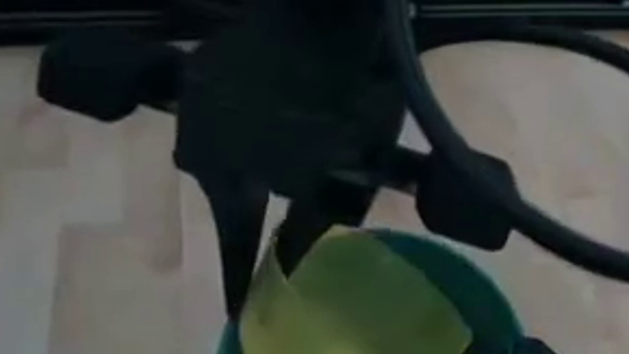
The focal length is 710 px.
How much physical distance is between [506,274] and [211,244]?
22.7 cm

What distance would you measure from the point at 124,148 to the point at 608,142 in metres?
0.44

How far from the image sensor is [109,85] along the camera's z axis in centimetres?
29.1

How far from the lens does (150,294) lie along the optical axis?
0.52 metres

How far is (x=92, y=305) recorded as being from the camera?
0.51m

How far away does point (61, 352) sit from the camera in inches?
19.02

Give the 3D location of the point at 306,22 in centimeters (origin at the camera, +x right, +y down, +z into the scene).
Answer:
(-0.1, -5.0, 24.0)

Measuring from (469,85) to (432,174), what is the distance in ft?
1.51

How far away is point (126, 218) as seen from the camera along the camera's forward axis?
1.868 ft

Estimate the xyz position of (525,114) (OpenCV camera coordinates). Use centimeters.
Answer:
(20.8, -6.2, 67.8)

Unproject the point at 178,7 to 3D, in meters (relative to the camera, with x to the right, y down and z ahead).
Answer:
(-0.126, -0.161, 0.732)

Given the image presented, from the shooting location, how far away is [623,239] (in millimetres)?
560

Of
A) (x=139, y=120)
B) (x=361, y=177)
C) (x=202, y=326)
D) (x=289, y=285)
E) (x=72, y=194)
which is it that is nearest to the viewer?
(x=361, y=177)

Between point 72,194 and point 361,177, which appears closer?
point 361,177

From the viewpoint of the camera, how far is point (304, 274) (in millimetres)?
341

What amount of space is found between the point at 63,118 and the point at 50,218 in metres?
0.12

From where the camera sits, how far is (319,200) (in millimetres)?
285

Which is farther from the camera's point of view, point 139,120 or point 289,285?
point 139,120

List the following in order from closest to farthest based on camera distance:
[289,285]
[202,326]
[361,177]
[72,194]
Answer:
[361,177], [289,285], [202,326], [72,194]

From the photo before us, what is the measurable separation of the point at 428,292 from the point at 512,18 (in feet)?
1.69

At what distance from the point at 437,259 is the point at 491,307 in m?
0.04

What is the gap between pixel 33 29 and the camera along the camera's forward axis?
0.73 meters

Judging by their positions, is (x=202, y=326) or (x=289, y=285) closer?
(x=289, y=285)
